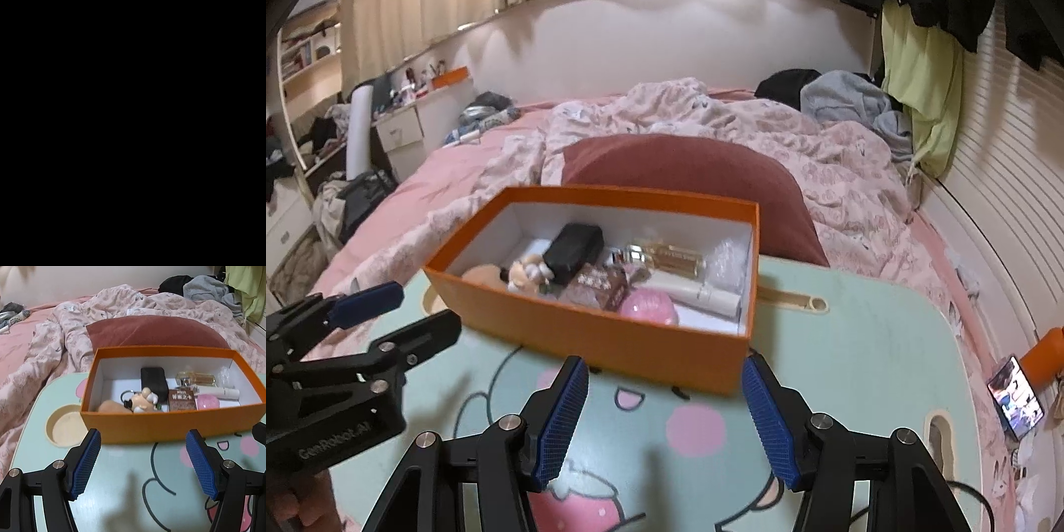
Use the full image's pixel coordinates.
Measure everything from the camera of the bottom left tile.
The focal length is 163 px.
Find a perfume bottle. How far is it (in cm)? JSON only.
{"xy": [196, 378], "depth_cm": 27.0}
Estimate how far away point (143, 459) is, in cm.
18.7
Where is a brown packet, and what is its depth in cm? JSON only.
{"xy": [181, 399], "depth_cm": 22.9}
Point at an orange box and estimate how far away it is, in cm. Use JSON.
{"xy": [170, 424], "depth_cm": 17.1}
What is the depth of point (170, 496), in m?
0.153
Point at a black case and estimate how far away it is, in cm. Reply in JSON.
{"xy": [153, 380], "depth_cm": 24.6}
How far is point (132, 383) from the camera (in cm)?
27.8
